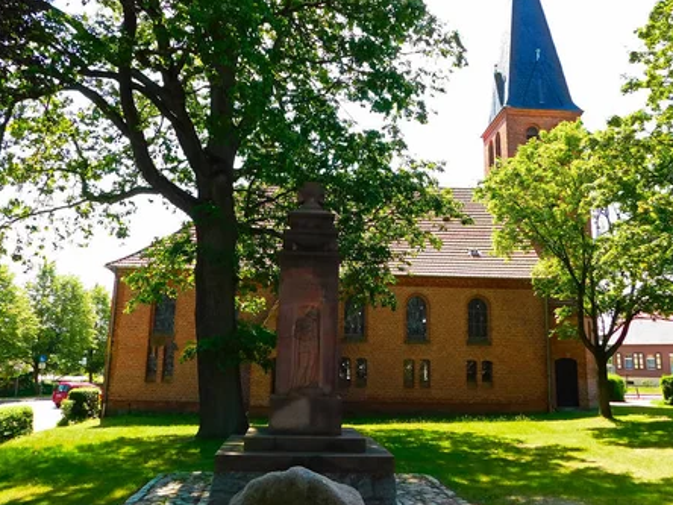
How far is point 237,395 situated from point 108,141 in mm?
8445

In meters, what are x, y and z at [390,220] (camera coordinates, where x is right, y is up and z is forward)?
(1.53, 0.91, 16.22)

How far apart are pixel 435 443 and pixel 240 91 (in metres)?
10.3

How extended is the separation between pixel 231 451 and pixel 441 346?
20273mm

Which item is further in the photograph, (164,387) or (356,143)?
(164,387)

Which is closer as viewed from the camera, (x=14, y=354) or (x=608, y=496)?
(x=608, y=496)

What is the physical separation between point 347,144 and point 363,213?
227cm

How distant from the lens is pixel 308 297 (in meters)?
8.43

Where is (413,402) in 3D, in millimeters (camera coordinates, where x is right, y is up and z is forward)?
(3503, -6832, 26379)

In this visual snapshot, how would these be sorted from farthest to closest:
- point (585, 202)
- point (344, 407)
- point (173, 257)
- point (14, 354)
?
point (14, 354), point (344, 407), point (585, 202), point (173, 257)

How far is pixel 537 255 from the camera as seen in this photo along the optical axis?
2838cm

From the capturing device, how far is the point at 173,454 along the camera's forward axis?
12.6m

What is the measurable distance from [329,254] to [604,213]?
16518mm

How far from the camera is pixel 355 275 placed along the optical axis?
16.5 meters

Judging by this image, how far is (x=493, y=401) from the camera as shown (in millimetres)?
26551

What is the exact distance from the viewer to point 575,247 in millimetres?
21481

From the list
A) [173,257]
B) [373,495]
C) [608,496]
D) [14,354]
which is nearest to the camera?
[373,495]

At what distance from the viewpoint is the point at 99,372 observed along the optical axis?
65.4 metres

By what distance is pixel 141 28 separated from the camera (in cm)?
1522

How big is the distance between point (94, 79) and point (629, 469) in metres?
14.9

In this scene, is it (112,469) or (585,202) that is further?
(585,202)

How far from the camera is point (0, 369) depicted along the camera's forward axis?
50.3 m

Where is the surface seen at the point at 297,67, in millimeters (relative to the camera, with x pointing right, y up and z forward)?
(-886, 4259, 13025)
